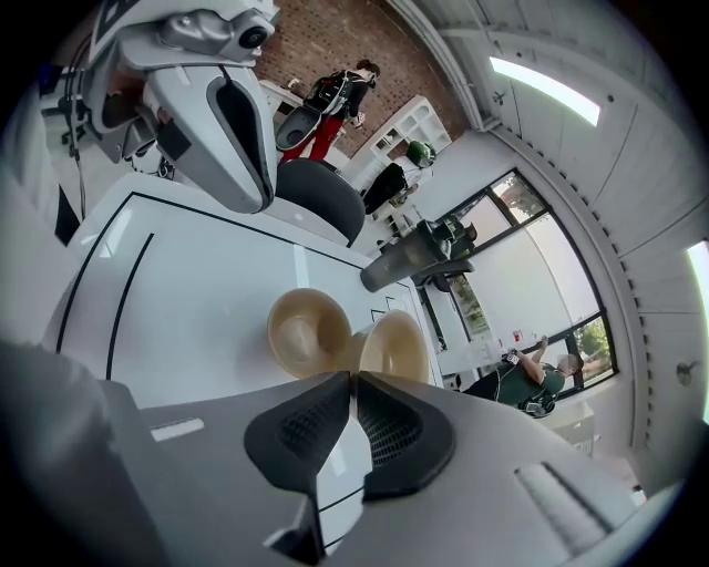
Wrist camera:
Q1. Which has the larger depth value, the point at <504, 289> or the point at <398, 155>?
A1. The point at <398, 155>

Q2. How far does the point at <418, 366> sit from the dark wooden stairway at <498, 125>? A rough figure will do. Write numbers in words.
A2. Not in frame

